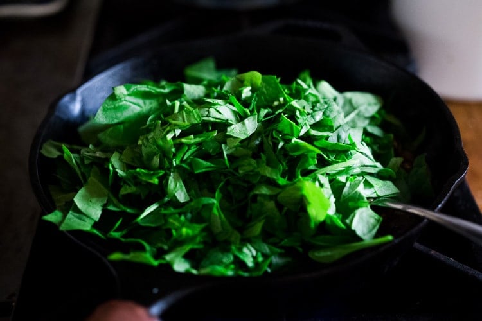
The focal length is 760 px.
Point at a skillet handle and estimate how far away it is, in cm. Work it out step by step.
Location: (311, 32)
Edges: (241, 32), (367, 49)
Apparent size = sqrt((367 - 241)**2 + (49 - 32)**2) = 127 px
Real size ~ 11.5 cm
Distance = focal length * real size / apparent size = 760 * 11.5 / 127 = 68.8 cm
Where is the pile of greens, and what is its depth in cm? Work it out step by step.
Location: (229, 171)
Edges: (60, 176), (401, 169)
Apparent size = sqrt((401 - 60)**2 + (176 - 169)**2) = 341 px
Real size ~ 22.1 cm
Distance = focal length * real size / apparent size = 760 * 22.1 / 341 = 49.3 cm
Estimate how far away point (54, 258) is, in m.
0.550
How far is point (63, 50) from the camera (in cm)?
80.7
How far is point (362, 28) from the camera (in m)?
0.730
